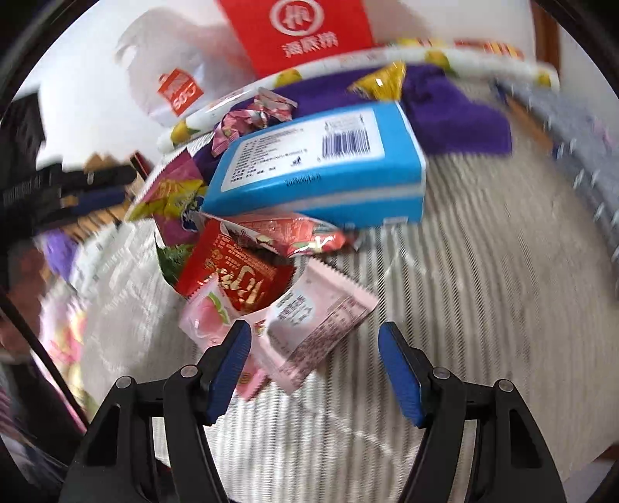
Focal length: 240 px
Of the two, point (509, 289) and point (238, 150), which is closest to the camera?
Looks like point (509, 289).
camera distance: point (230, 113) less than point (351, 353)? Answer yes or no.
No.
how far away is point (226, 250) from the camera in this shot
Around 147 mm.
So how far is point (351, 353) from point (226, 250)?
About 101 mm apart.
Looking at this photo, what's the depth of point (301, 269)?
Roughly 172 mm from the viewpoint.
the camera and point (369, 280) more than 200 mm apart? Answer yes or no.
No.
